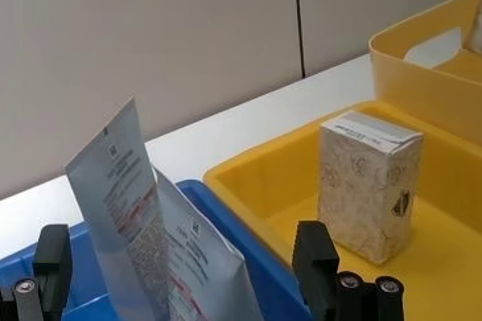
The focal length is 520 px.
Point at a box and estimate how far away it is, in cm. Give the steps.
Pixel: (369, 155)
Edge pixels: (319, 181), (414, 193)
Size in the image = √((414 − 319)² + (193 − 181)²) = 96 px
Real size ≈ 6.4 cm
Depth = focal length × real size / size in the image = 520 × 6.4 / 96 = 34.7 cm
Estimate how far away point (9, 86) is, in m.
0.510
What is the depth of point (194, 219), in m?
0.213
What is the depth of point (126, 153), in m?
0.275
